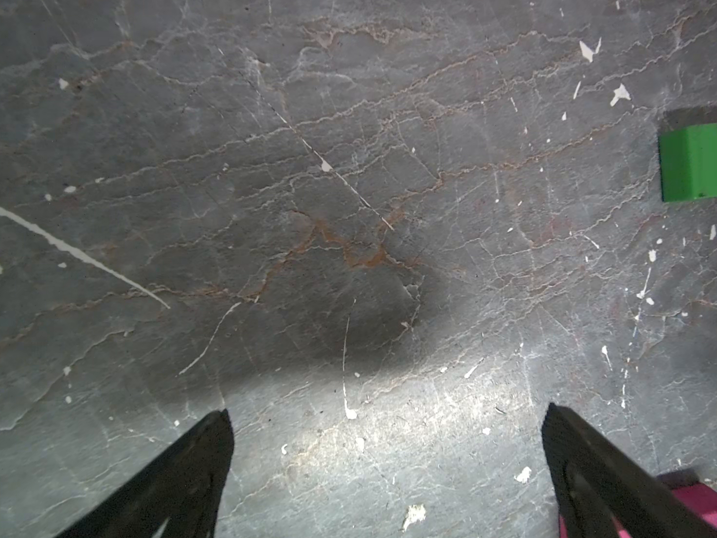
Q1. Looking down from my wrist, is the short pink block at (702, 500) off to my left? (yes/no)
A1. No

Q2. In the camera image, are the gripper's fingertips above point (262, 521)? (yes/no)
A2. Yes.

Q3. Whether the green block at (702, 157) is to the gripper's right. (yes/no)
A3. Yes

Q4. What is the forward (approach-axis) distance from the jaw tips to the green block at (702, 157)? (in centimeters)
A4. 8.1 cm more.

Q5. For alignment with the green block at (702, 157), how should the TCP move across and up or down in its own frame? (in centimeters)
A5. It's 13.7 cm to the right and 5.6 cm up in the gripper's frame.

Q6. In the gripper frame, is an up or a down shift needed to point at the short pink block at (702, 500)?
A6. Go down.

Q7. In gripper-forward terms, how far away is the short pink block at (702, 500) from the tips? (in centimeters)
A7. 2.4 cm more.

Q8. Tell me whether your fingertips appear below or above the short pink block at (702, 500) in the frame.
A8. The fingertips appear above the short pink block at (702, 500) in the frame.

